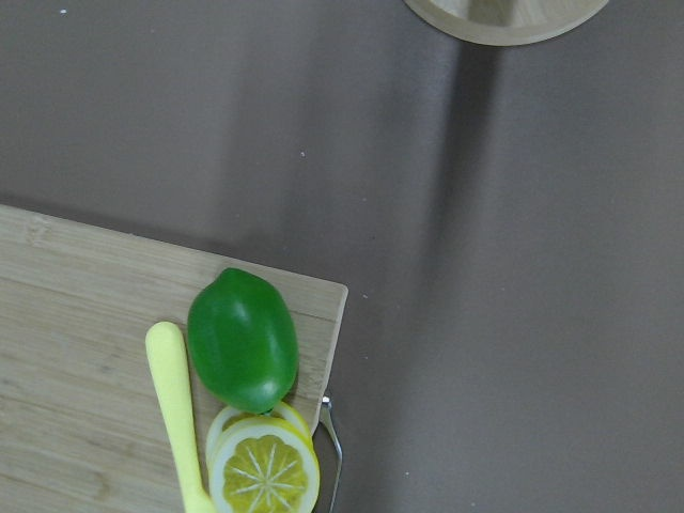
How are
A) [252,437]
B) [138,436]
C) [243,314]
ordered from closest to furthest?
[243,314] → [252,437] → [138,436]

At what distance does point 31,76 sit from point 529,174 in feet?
1.034

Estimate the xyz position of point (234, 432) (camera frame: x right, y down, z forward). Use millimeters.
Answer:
(-57, 93, 259)

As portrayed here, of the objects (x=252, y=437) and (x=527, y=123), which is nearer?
(x=252, y=437)

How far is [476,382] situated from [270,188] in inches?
6.42

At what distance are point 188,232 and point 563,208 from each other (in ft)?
0.718

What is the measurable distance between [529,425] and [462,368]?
0.048 m

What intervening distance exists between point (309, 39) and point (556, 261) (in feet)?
0.638

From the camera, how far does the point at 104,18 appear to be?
0.312 m

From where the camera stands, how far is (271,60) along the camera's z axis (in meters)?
0.300

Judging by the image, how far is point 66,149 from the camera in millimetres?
310

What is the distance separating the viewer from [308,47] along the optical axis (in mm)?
298

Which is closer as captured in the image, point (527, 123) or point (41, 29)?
point (527, 123)

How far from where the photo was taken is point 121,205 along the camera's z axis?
0.305 m

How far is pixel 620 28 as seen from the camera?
0.918 ft

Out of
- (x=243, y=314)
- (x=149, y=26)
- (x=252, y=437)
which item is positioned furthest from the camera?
(x=149, y=26)

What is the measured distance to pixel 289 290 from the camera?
27.6 cm

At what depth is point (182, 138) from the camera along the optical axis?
0.303 metres

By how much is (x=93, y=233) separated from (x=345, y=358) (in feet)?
0.538

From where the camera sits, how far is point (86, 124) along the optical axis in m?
0.310

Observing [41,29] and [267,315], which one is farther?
[41,29]

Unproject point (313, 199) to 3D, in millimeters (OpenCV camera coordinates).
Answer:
(-18, -33, 293)

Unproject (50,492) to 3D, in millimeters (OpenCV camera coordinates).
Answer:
(-169, 137, 284)
